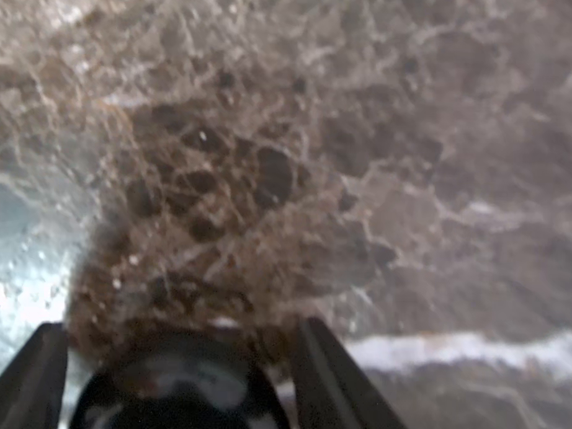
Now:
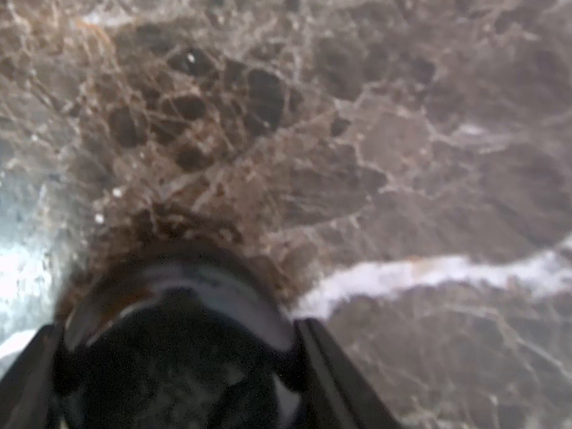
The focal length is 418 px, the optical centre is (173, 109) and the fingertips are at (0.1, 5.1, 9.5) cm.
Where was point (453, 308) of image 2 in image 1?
[469, 387]
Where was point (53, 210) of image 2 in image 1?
[74, 274]
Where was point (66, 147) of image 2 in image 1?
[87, 217]
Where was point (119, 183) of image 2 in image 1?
[135, 251]
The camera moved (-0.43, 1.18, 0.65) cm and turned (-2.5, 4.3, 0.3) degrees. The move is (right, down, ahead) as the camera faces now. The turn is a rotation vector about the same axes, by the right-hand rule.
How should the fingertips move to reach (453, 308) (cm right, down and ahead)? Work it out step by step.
In image 1: (469, 387)
Lens distortion: small, but non-square pixels can throw off triangulation
Depth ≈ 9.8 cm
Right of the camera ≈ 6.6 cm
Down from the camera ≈ 4.3 cm
Offset = (right, down, depth) − fingertips = (6.6, 4.3, 9.8) − (0.1, 5.1, 9.5) = (6.5, -0.8, 0.3) cm
Is that point where the fingertips would close? no
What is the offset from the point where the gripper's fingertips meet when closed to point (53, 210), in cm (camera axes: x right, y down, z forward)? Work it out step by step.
In image 1: (74, 274)
Lens distortion: small, but non-square pixels can throw off triangulation
Depth ≈ 9.5 cm
Right of the camera ≈ -2.7 cm
Down from the camera ≈ 2.1 cm
Offset = (right, down, depth) − fingertips = (-2.7, 2.1, 9.5) − (0.1, 5.1, 9.5) = (-2.8, -3.0, 0.0) cm
Is that point where the fingertips would close? no
